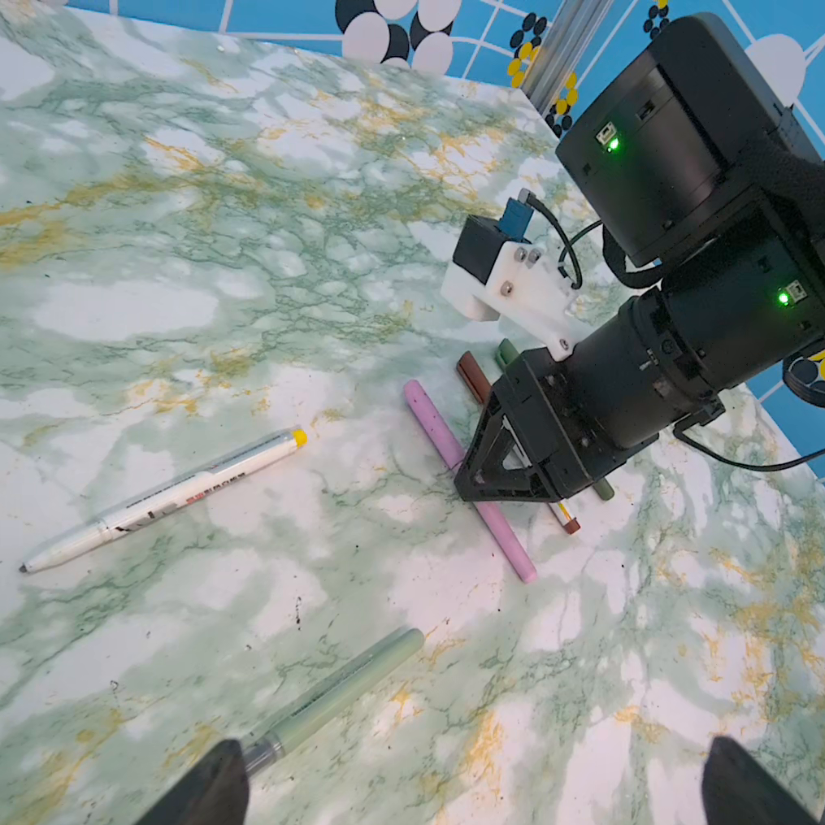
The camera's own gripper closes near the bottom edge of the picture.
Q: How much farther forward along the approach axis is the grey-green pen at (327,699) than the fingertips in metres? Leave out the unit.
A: 0.10
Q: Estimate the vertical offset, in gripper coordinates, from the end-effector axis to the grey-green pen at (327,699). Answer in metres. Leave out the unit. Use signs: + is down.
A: 0.11
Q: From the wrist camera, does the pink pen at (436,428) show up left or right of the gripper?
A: left
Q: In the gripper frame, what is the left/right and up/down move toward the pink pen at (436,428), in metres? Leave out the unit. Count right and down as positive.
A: -0.02, 0.05
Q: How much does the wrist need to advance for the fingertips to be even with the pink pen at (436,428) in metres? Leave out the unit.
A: 0.25
